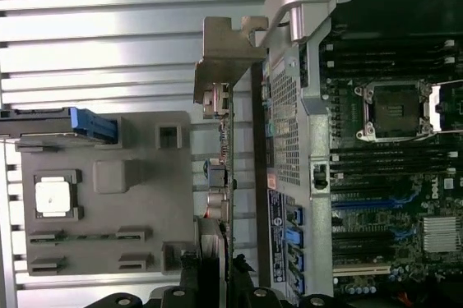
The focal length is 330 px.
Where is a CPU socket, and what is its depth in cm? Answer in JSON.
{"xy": [394, 104], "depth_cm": 40.4}
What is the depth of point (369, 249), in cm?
41.1
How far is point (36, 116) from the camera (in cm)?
26.7
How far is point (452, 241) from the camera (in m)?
0.408
